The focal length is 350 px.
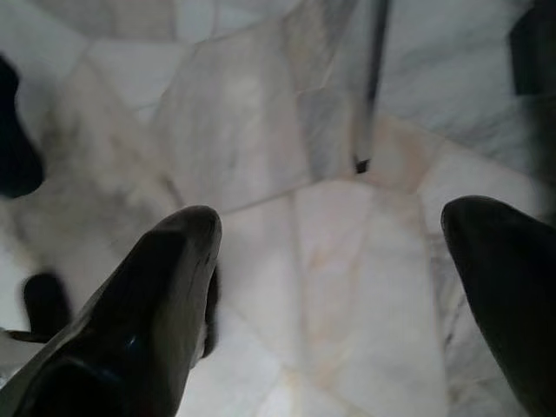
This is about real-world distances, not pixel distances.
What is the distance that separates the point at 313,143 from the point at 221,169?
17.1cm

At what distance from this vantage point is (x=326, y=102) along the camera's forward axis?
2.075 ft

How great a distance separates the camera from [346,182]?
63.9cm

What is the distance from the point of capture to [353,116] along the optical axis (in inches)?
25.01

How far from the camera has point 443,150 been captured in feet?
2.170

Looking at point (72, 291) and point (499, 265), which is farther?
point (72, 291)

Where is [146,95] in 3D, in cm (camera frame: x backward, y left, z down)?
(-62.1, 23.7, -19.1)

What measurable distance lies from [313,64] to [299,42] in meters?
0.047

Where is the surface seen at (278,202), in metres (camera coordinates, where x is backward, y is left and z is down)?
(-0.636, 0.002, -0.002)

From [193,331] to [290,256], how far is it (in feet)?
1.861

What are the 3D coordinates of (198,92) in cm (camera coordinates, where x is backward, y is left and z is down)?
(-62.4, 14.5, -19.8)

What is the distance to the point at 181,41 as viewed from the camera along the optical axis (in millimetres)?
620

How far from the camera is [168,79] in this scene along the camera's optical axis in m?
0.622

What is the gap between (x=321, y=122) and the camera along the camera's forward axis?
0.633 metres

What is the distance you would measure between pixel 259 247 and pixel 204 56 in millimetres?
355

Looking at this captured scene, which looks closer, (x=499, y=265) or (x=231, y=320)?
(x=499, y=265)

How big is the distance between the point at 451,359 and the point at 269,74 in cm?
63.0

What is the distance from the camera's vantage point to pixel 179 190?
0.629m

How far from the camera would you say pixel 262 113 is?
2.066ft

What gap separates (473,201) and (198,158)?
1.891 ft
